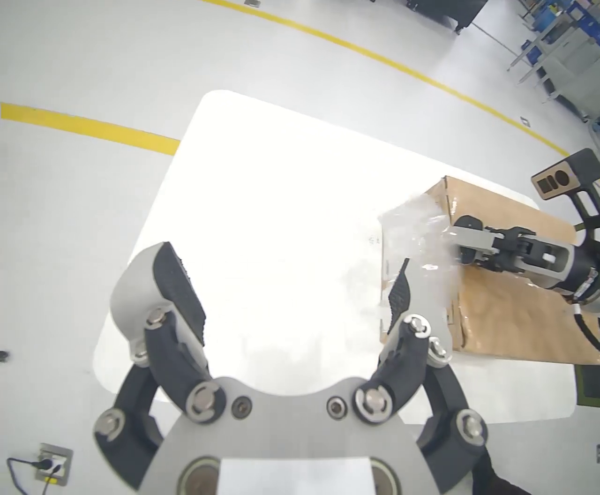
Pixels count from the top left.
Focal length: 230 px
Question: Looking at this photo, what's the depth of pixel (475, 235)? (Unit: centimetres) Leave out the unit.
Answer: 25.4

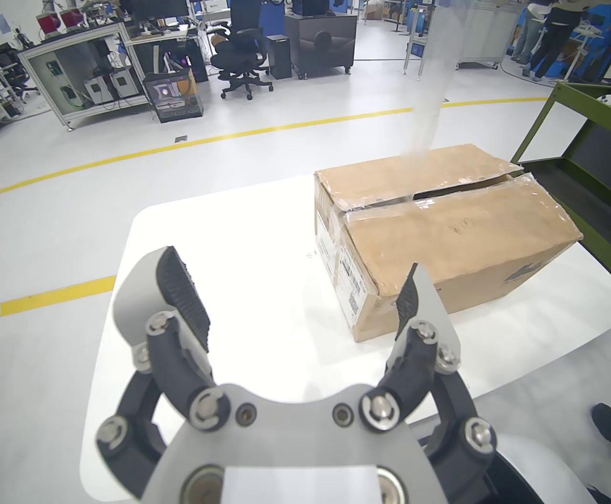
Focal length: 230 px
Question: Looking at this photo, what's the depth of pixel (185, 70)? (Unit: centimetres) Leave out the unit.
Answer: 224.2

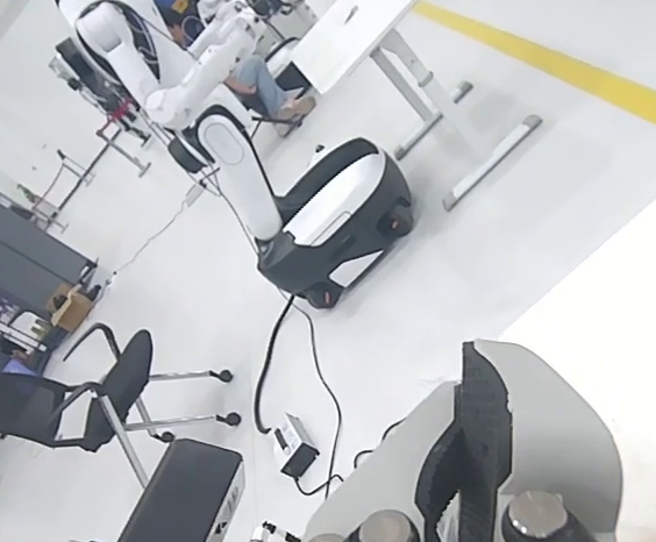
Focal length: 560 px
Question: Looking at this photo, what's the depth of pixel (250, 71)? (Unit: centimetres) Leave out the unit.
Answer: 417.7

